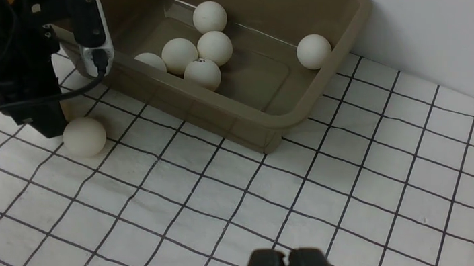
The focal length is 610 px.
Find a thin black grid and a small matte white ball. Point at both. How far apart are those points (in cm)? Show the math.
Thin black grid: at (353, 77), depth ~ 70.9 cm
Small matte white ball: at (210, 13), depth ~ 70.5 cm
Gap across the image ~ 18.2 cm
Depth gap = 70.9 - 70.5 = 0.4 cm
Distance = sqrt(gap across the image**2 + depth gap**2) = sqrt(18.2**2 + 0.4**2) = 18.2 cm
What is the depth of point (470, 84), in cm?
69.4
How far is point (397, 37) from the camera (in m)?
0.693
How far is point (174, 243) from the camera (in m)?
0.559
